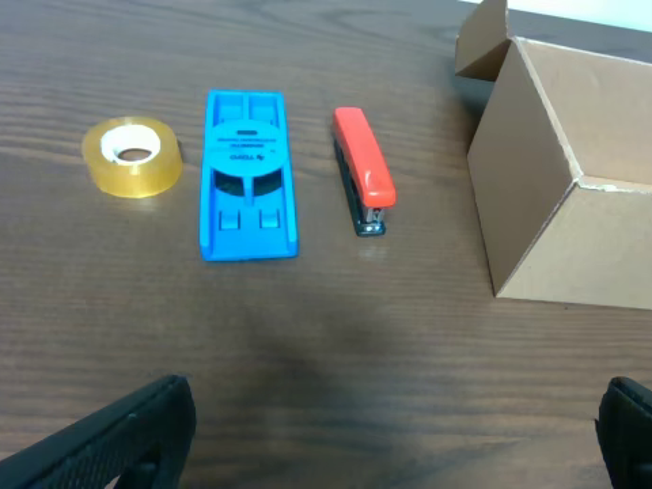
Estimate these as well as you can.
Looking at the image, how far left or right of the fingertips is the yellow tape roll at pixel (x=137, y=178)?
15 centimetres left.
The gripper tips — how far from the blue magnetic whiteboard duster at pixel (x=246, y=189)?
20 centimetres.
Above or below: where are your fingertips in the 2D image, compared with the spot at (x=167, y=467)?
Above.
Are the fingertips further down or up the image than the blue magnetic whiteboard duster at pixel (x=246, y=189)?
Down.
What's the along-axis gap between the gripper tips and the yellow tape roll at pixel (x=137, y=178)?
18 centimetres.
